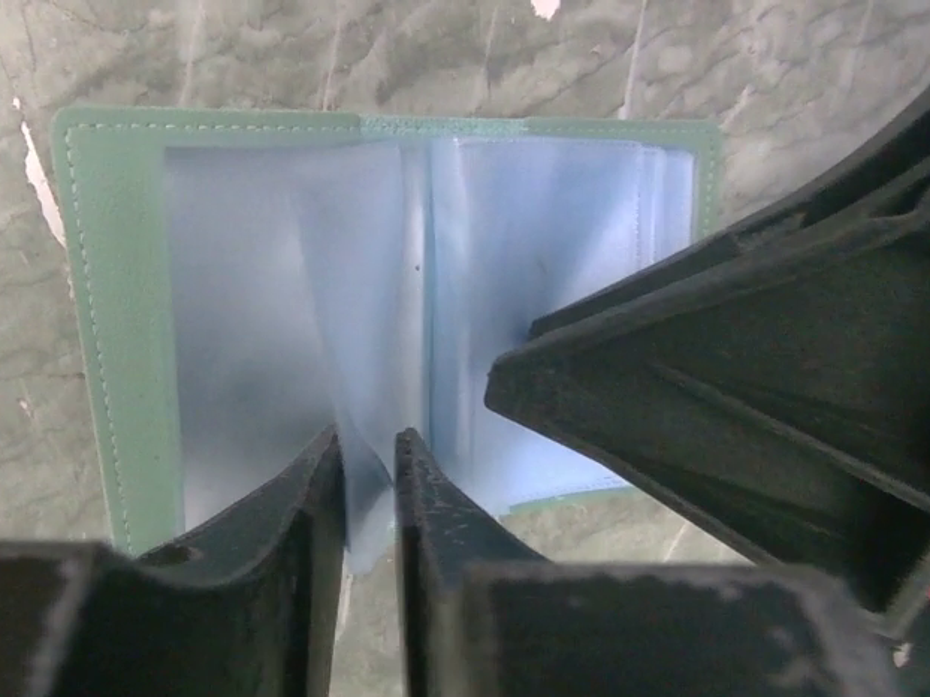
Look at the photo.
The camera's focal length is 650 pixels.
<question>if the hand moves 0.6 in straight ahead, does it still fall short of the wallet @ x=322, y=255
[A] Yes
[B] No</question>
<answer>[A]</answer>
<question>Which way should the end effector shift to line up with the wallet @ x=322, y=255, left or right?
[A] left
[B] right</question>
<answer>[A]</answer>
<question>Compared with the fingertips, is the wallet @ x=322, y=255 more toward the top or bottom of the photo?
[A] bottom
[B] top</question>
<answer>[B]</answer>
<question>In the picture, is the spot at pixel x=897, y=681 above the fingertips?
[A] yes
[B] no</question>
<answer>[B]</answer>
